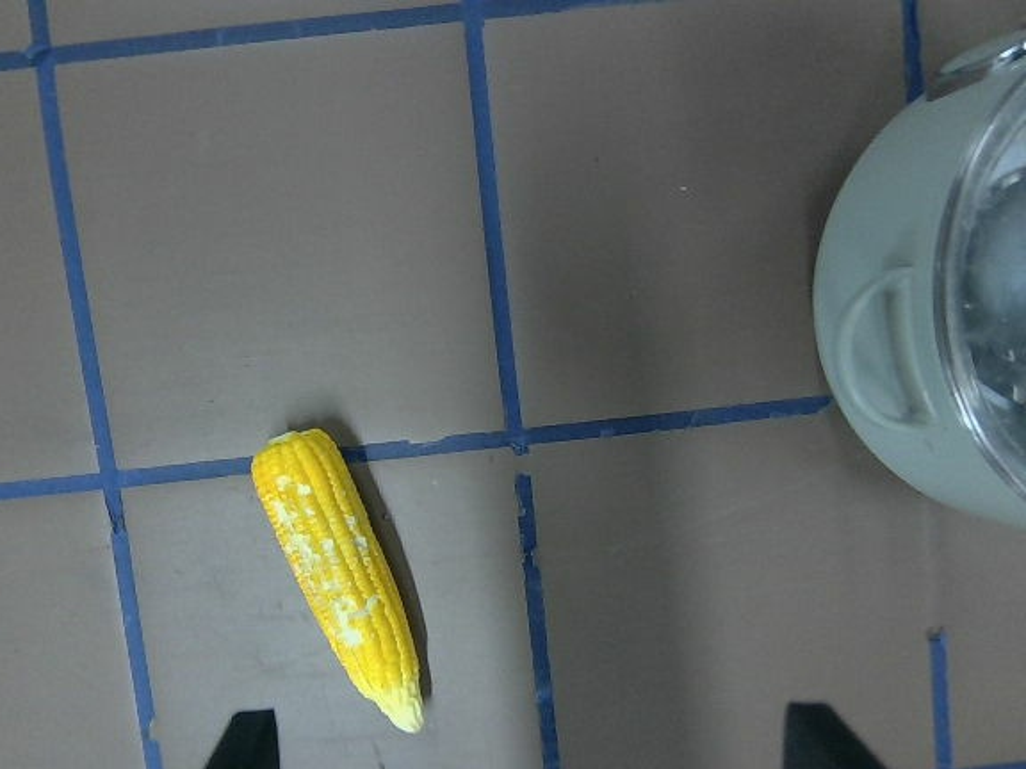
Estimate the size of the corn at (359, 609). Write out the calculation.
Actual size: about 19.0 cm
Edge pixels: (282, 437), (414, 733)
Size in the image = sqrt((414 - 282)^2 + (733 - 437)^2) = 324 px
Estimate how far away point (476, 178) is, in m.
0.470
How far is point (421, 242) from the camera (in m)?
0.474
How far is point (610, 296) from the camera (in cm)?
47.8
